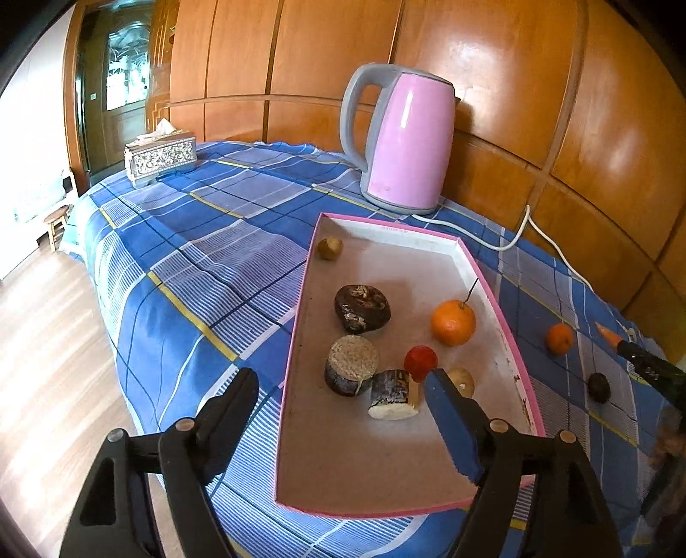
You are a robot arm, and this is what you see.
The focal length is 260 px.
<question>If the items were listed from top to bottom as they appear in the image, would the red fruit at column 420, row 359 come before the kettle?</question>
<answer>No.</answer>
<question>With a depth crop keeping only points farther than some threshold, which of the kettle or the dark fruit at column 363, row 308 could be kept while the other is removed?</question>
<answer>The kettle.</answer>
